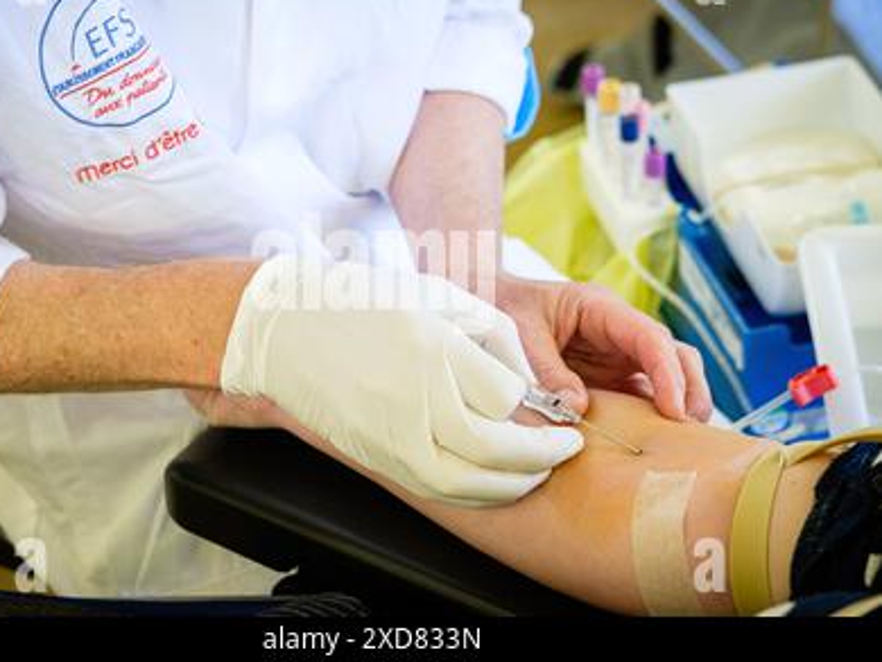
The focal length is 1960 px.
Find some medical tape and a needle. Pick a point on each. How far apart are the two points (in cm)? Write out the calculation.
Medical tape: at (663, 545), depth ≈ 90.9 cm
Needle: at (568, 416), depth ≈ 96.7 cm
Offset in the image plane ≈ 6.8 cm
Depth offset = 96.7 − 90.9 = 5.8 cm
Total distance = √(offset in the image plane² + depth offset²) = √(6.8² + 5.8²) = 8.9 cm
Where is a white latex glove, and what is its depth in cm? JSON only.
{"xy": [394, 378], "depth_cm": 90.7}
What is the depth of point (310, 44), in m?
1.087
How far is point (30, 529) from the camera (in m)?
1.151
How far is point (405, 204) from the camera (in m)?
1.169
